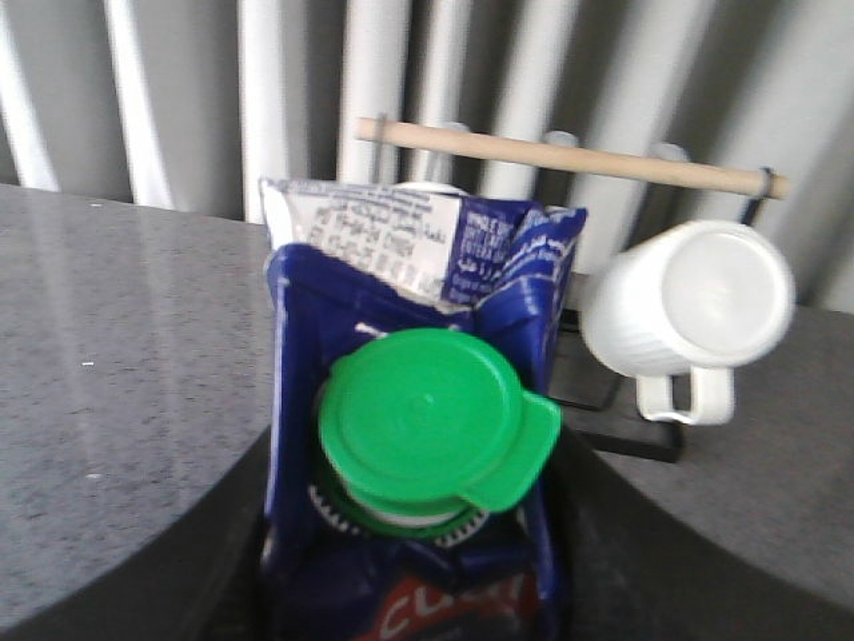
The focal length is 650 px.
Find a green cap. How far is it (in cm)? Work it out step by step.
Pixel: (434, 433)
Edge pixels: (321, 432), (559, 413)
Apparent size = √((559 - 321)² + (432 - 413)²) = 239 px
Actual size ≈ 3.2 cm
Depth = focal length × actual size / apparent size = 650 × 3.2 / 239 = 8.7 cm
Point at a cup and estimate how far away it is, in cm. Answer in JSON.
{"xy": [698, 301], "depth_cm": 31.9}
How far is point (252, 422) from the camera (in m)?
0.42
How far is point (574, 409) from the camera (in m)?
0.44
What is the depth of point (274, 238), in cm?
9.6
